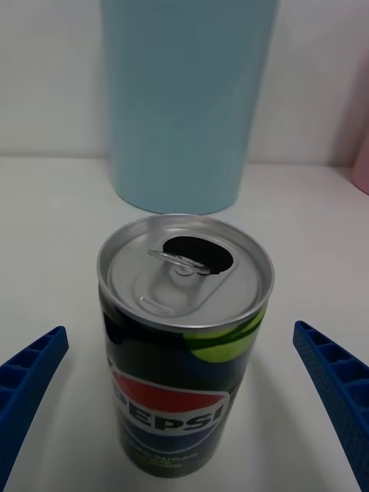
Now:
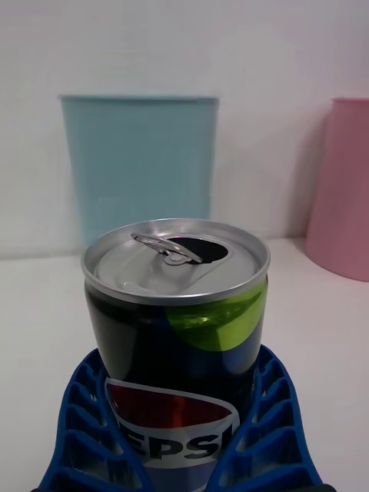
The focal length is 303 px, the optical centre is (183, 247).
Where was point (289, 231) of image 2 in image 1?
[335, 159]
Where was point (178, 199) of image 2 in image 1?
[229, 74]
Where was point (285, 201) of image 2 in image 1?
[338, 121]
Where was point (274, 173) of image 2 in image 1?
[331, 83]
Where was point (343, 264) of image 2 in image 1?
out of view
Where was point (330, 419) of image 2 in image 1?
out of view
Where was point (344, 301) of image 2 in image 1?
out of view
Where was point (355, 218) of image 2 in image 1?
out of view
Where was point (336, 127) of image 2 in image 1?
out of view
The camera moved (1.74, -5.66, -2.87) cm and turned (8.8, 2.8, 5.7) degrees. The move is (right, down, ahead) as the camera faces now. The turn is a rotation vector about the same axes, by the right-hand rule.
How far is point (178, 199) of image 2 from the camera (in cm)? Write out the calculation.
In image 1: (229, 74)
Lens distortion: small
Without the rotation = (229, 74) rotated by (-8.8, -2.8, -5.7) degrees = (197, 129)
Disparity in y = 129 - 199 = -70 px
Pixels from centre = 129 - 247 = -118 px
Depth = (focal length * move down - pixels from centre * move ahead) / disparity = (303 * (-5.66) - (-118) * (-2.87)) / (-70) = (-1714.98 - 338.66) / (-70) = -2053.64 / (-70) = 29.3 cm
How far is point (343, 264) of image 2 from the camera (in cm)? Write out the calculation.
In image 1: out of view, so can't triangulate
Estimated depth: about 40.3 cm
